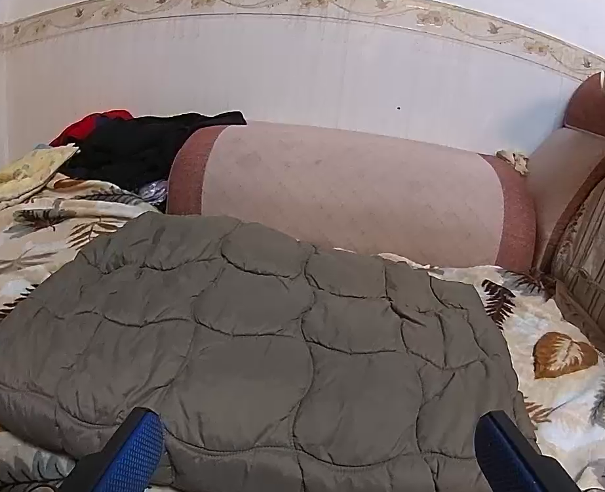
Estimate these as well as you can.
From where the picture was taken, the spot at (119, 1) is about 95.1 centimetres away.
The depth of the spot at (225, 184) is 80.9 centimetres.
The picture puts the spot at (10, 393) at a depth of 26.2 centimetres.
